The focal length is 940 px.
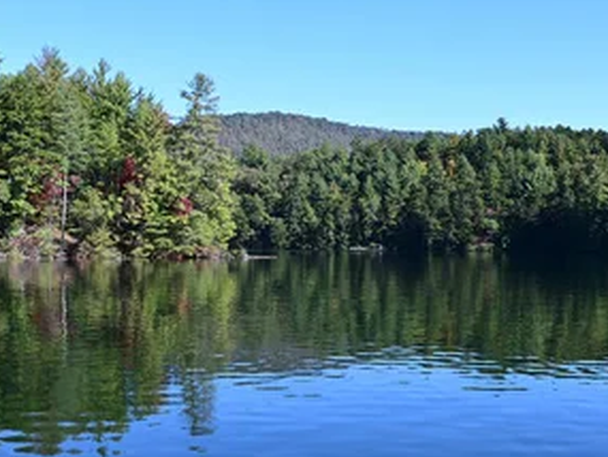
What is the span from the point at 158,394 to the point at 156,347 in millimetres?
7974

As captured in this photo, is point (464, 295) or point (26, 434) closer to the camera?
point (26, 434)

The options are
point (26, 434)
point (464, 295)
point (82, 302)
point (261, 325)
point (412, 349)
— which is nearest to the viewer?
point (26, 434)

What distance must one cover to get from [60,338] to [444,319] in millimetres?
17307

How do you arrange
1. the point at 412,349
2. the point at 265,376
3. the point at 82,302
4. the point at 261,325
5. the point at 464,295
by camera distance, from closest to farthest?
the point at 265,376 → the point at 412,349 → the point at 261,325 → the point at 82,302 → the point at 464,295

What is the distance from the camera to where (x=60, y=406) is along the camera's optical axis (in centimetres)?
2016

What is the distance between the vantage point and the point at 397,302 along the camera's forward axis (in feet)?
163

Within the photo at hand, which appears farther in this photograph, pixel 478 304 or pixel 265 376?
pixel 478 304

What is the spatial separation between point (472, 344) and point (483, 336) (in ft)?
8.97

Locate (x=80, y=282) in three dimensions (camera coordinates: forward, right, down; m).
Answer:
(56.75, -13.61, 3.31)

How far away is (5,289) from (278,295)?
14.8m

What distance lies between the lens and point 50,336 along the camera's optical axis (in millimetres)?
31362

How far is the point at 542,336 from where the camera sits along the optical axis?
34879mm

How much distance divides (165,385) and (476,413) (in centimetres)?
773

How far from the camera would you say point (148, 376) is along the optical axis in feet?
79.6

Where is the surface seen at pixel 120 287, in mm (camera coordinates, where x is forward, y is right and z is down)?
(54617, -10729, 3434)

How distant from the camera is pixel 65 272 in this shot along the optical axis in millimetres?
67951

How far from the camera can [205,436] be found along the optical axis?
1760 cm

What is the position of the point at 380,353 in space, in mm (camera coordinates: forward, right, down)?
(29698, 2445, 3978)

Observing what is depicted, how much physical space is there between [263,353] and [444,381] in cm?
695

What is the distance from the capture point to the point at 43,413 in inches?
767

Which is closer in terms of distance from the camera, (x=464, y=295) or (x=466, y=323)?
(x=466, y=323)

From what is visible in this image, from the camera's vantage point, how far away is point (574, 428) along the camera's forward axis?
18.9 m
